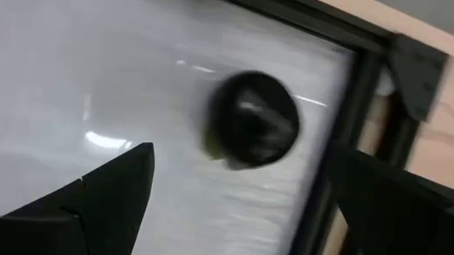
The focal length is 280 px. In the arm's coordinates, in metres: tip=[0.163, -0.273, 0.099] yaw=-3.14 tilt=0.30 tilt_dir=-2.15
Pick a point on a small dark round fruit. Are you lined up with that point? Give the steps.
Small dark round fruit: at (254, 120)
Going straight down, the gripper lands at: (217, 125)
Offset right in the picture ≈ 0.022 m
Offset up in the picture ≈ 0.004 m
Picture right, in the arm's axes = (cos(yaw), sin(yaw)) = (cos(-3.14), sin(-3.14)) = (-1.000, -0.002)
Picture up, in the arm's axes = (-sin(yaw), cos(yaw)) = (0.002, -1.000)
Move = offset right * picture right + offset up * picture up = 0.022 * (-1.000, -0.002) + 0.004 * (0.002, -1.000) = (-0.022, -0.004) m
Goal = tip + move = (0.163, -0.273) + (-0.022, -0.004) = (0.141, -0.277) m
Distance to move = sqrt((-0.022)^2 + (-0.004)^2) = 0.022 m
Lined up (within 0.02 m)? 0.022 >= 0.02, so no
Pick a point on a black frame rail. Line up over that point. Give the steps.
Black frame rail: at (351, 129)
Going straight down, the gripper lands at: (217, 125)
Offset right in the picture ≈ 0.114 m
Offset up in the picture ≈ -0.010 m
Picture right, in the arm's axes = (cos(yaw), sin(yaw)) = (cos(-3.14), sin(-3.14)) = (-1.000, -0.002)
Picture up, in the arm's axes = (-sin(yaw), cos(yaw)) = (0.002, -1.000)
Move = offset right * picture right + offset up * picture up = 0.114 * (-1.000, -0.002) + (-0.010) * (0.002, -1.000) = (-0.114, 0.010) m
Goal = tip + move = (0.163, -0.273) + (-0.114, 0.010) = (0.049, -0.263) m
Distance to move = sqrt((-0.114)^2 + 0.010^2) = 0.114 m
Lined up before the move (within 0.02 m)? 0.114 >= 0.02, so no
